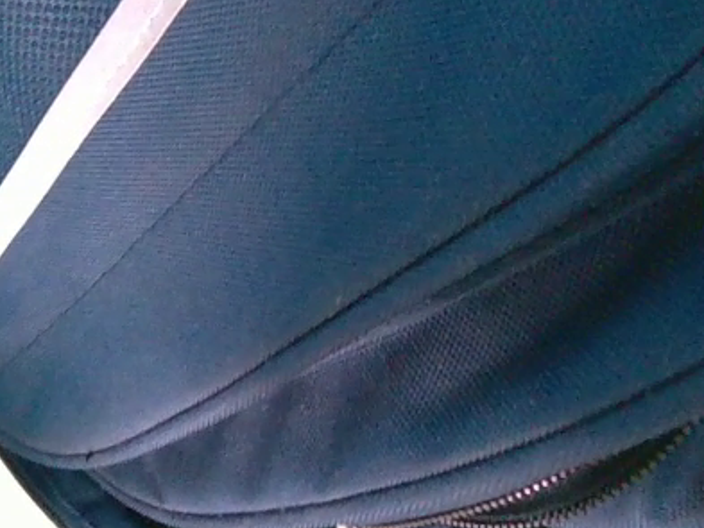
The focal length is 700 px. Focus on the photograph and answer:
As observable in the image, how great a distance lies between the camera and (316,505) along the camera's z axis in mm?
139

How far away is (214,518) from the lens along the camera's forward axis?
0.154 meters

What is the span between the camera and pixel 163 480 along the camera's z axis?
0.157m

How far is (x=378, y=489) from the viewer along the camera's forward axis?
131mm

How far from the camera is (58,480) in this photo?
0.609 feet

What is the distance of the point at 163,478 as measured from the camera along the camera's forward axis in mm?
157

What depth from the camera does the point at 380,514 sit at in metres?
0.131

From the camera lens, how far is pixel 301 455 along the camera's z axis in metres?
0.139
